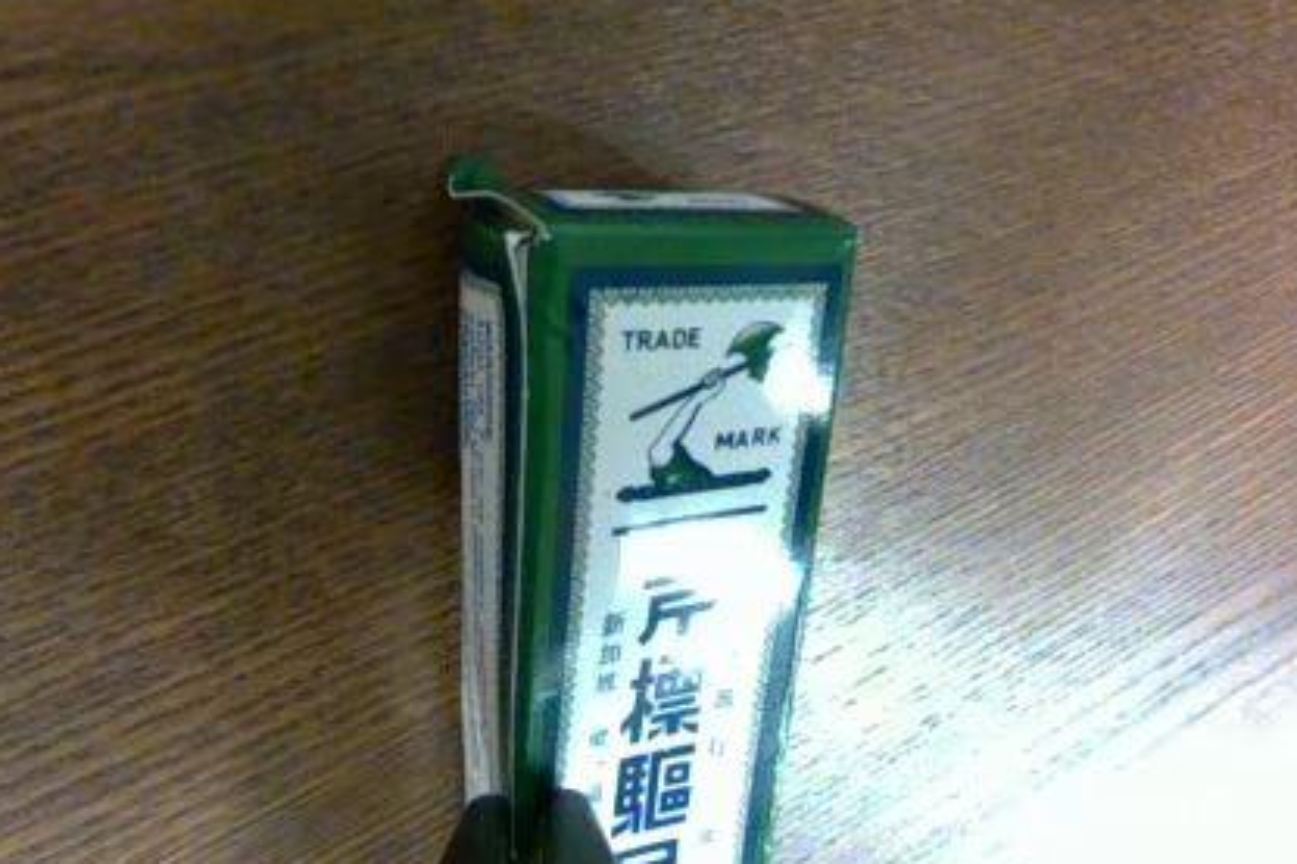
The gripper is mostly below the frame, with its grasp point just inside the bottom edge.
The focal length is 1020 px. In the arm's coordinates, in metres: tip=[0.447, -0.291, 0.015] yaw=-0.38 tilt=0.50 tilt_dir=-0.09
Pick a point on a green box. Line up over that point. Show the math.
Green box: at (653, 300)
Where the gripper would land: (436, 733)
Offset right in the picture ≈ 0.010 m
Offset up in the picture ≈ 0.051 m
Picture right, in the arm's axes = (cos(yaw), sin(yaw)) = (cos(-0.38), sin(-0.38)) = (0.929, -0.371)
Picture up, in the arm's axes = (-sin(yaw), cos(yaw)) = (0.371, 0.929)
Move = offset right × picture right + offset up × picture up = 0.010 × (0.929, -0.371) + 0.051 × (0.371, 0.929) = (0.028, 0.044) m
New position = tip + move = (0.447, -0.291) + (0.028, 0.044) = (0.475, -0.247) m
Length of the move = √(0.028² + 0.044²) = 0.052 m
Lined up already (within 0.02 m)? 0.052 ≥ 0.02, so no
